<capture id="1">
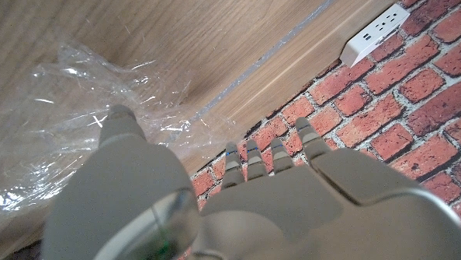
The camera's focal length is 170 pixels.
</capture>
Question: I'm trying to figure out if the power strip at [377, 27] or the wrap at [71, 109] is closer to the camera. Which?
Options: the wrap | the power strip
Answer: the wrap

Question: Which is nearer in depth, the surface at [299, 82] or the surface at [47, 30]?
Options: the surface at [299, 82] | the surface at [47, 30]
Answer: the surface at [47, 30]

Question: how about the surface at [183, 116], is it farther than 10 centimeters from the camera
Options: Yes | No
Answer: Yes

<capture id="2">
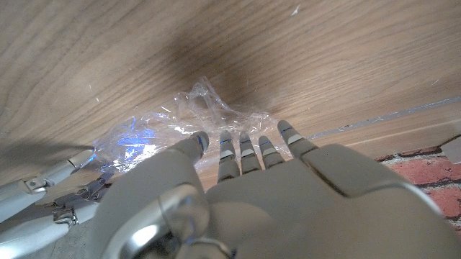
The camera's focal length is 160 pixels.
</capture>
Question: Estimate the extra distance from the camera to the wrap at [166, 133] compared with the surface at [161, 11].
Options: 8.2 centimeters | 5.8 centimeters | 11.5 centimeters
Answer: 11.5 centimeters

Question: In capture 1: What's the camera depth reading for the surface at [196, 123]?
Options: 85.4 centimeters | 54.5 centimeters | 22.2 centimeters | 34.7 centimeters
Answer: 34.7 centimeters

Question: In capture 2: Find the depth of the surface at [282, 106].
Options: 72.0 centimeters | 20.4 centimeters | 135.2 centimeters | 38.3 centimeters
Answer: 20.4 centimeters

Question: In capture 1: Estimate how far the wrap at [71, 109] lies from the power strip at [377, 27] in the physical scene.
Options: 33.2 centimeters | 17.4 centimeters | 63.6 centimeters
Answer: 63.6 centimeters

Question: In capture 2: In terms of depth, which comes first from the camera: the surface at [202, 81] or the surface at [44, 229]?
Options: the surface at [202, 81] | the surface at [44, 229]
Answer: the surface at [202, 81]

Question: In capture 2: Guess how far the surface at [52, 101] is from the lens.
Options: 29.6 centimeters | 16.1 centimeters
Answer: 16.1 centimeters

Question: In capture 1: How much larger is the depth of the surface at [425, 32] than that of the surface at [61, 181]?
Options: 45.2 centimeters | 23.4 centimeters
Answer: 23.4 centimeters

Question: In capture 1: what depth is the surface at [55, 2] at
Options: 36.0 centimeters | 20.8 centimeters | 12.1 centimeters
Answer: 12.1 centimeters

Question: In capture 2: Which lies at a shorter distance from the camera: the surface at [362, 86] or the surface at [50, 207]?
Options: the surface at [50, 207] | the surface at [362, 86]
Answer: the surface at [362, 86]

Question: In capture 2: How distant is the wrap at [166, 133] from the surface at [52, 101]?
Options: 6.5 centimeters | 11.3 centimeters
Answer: 11.3 centimeters

